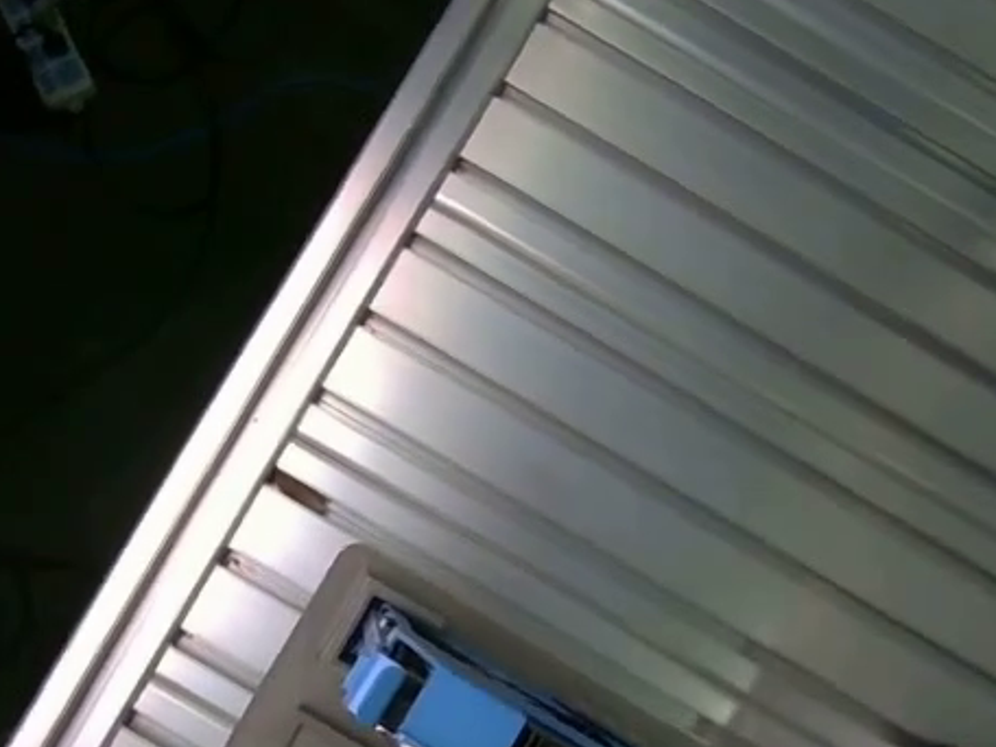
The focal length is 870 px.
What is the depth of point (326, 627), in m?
0.359
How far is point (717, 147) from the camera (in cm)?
38.4
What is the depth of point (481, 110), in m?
0.380
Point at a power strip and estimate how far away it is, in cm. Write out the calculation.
Pixel: (64, 84)
Opposite edges: (16, 42), (63, 19)
Apparent span = sqrt((63 - 16)^2 + (42 - 19)^2) = 52 px
Physical span ≈ 7.1 cm
Depth = focal length * physical span / apparent span = 870 * 7.1 / 52 = 118.8 cm
